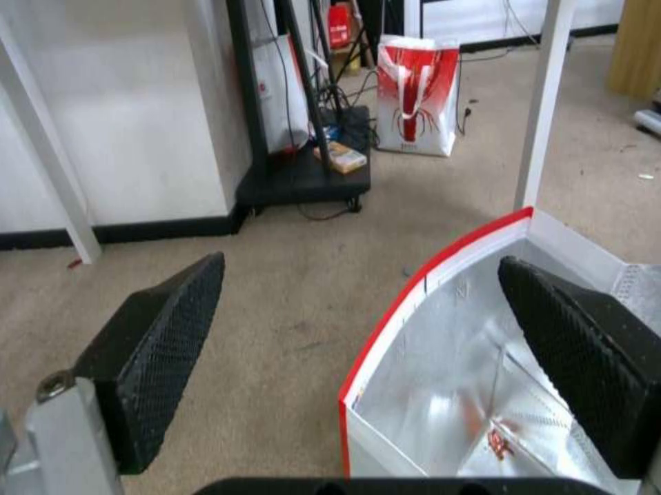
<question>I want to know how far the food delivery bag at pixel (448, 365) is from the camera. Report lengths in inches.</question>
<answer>Around 14.0 inches</answer>
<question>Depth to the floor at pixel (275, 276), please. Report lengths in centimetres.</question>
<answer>Around 82.1 centimetres</answer>
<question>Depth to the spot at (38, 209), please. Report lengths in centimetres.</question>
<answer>Around 100.6 centimetres</answer>
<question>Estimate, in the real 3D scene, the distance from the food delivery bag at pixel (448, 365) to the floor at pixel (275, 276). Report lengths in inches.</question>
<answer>Around 21.0 inches</answer>
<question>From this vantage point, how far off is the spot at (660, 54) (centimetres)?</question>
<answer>Around 136.4 centimetres</answer>
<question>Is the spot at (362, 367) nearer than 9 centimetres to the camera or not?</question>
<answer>No</answer>
